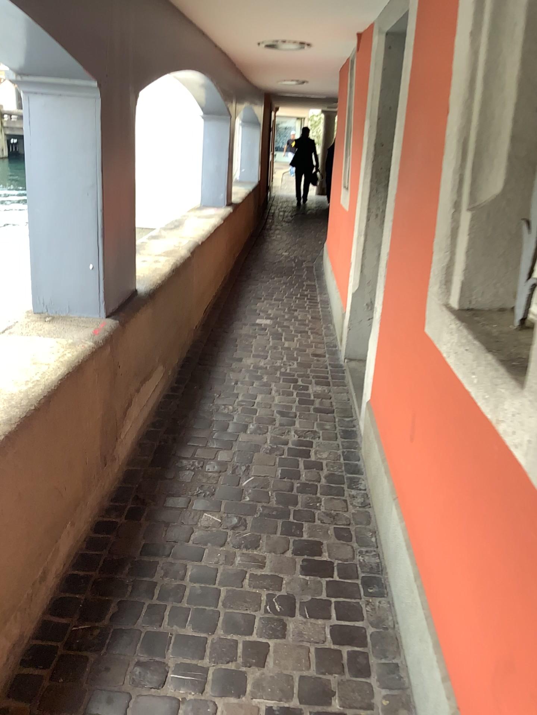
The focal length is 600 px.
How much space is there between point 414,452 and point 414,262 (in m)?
0.63

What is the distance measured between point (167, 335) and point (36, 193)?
1194 mm

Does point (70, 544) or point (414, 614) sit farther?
point (70, 544)

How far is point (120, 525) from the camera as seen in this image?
219cm

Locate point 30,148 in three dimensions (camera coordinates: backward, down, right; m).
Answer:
(-2.16, -0.73, -0.86)

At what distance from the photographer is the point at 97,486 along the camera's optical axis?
219 centimetres

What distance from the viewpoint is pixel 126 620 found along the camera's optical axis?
69.4 inches

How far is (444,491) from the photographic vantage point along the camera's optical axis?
1473 millimetres

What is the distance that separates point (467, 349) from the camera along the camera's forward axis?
1.40 metres

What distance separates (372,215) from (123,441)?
1.99 m

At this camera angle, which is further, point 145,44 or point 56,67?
point 145,44

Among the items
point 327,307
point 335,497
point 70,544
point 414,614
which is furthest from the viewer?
point 327,307

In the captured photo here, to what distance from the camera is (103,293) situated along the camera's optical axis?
239 centimetres

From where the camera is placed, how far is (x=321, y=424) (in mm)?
3006

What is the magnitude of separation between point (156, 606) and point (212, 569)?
231 mm

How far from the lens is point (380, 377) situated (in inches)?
90.0

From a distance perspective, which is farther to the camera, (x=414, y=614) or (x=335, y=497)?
(x=335, y=497)

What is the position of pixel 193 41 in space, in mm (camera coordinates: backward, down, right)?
(-3578, -1851, -447)

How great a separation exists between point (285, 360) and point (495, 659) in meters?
2.81

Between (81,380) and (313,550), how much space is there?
39.3 inches

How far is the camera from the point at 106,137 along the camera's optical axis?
2201 millimetres

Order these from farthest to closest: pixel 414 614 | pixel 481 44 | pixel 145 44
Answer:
pixel 145 44 > pixel 414 614 > pixel 481 44

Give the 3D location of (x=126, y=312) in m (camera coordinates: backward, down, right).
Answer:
(-2.49, -0.15, -0.59)
